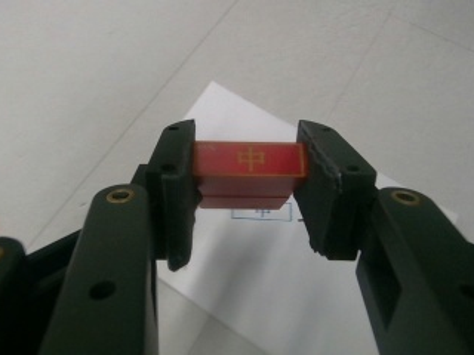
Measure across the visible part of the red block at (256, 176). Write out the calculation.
Actual size ~ 3.2 cm
Edge pixels: (194, 176), (305, 176)
Apparent size = 305 - 194 = 111 px
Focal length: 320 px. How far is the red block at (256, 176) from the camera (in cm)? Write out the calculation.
Distance = focal length * actual size / apparent size = 320 * 3.2 / 111 = 9.2 cm
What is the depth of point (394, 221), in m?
0.069
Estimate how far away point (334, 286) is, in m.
0.149
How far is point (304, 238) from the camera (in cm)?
15.7
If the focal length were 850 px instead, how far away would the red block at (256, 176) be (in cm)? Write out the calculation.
Distance = focal length * actual size / apparent size = 850 * 3.2 / 111 = 24.5 cm
